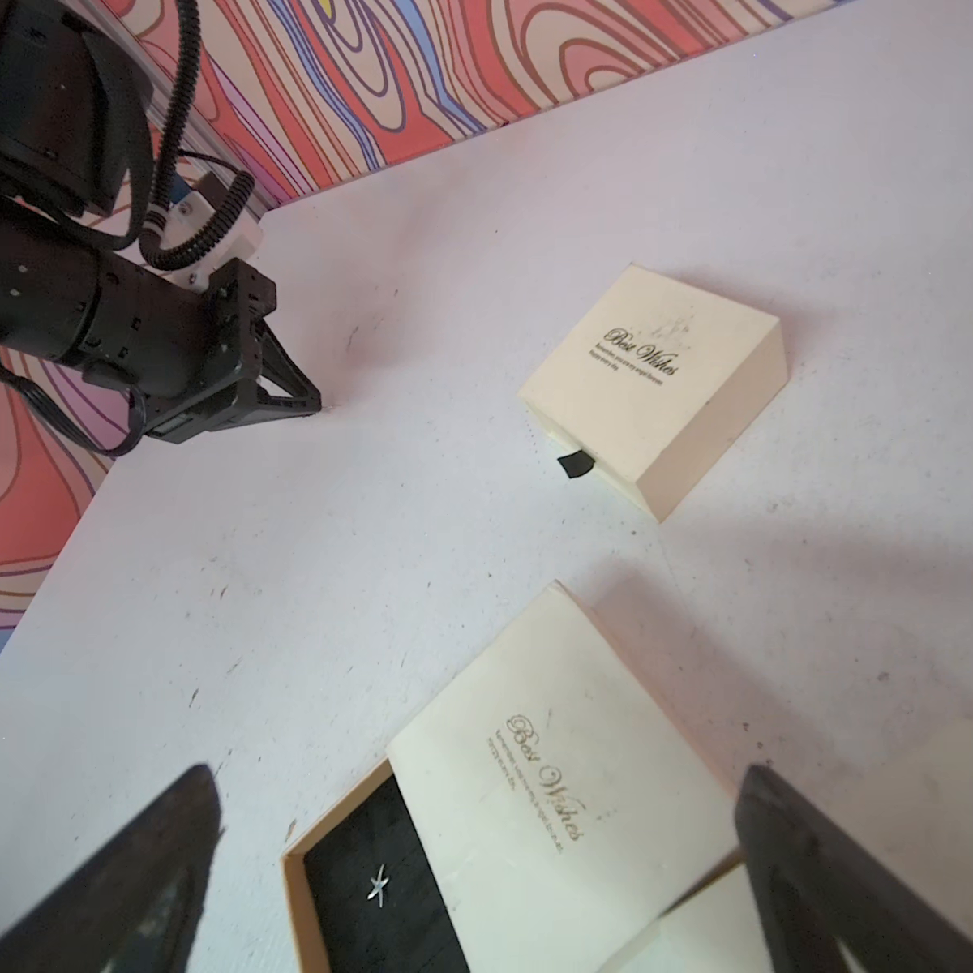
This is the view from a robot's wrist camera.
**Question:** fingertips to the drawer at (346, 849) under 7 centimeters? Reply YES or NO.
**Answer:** NO

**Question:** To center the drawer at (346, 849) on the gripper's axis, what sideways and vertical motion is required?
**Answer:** 5.4 centimeters left, 13.5 centimeters down

